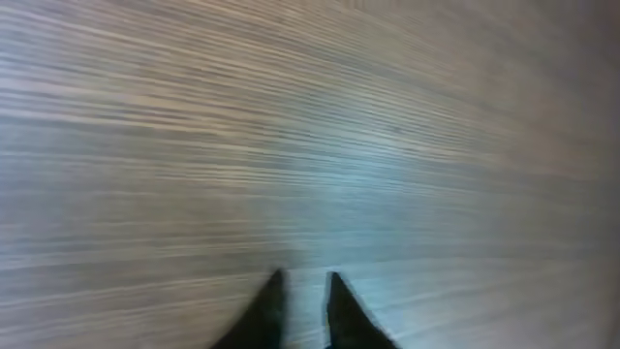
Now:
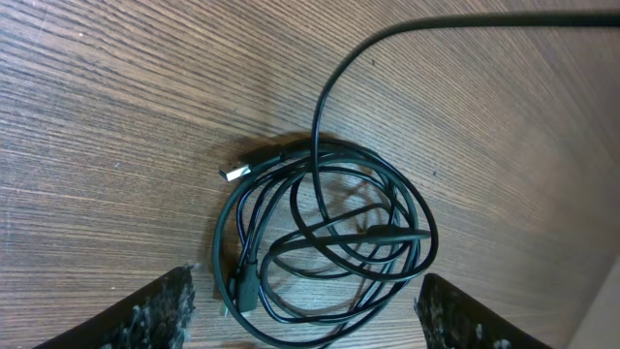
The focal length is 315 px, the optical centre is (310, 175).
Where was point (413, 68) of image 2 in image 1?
[332, 17]
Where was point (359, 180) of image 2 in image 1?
moved
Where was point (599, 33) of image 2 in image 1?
out of view
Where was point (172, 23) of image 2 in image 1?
[17, 17]
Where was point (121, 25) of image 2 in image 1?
out of view
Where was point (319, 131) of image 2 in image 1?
moved
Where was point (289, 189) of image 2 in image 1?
moved
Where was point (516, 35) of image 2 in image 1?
out of view
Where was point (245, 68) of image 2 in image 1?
[123, 52]
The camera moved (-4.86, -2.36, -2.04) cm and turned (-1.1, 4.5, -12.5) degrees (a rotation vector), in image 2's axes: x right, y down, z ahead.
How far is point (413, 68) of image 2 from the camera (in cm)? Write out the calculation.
In image 1: (332, 17)
Lens distortion: small
With the camera's turn undone = (332, 17) rotated by (1.1, -4.5, 12.5) degrees = (342, 16)
Disparity in x = 342 - 413 = -71 px
Pixels from centre = 342 - 310 = 32 px
Depth = (focal length × move right - pixels from centre × move ahead) / disparity = (315 × (-4.86) - 32 × (-2.04)) / (-71) = (-1530.9 - (-65.28)) / (-71) = -1465.62 / (-71) = 20.6 cm
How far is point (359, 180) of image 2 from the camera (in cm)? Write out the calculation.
In image 1: it moved, so can't triangulate
Depth by eye ≈ 21.2 cm
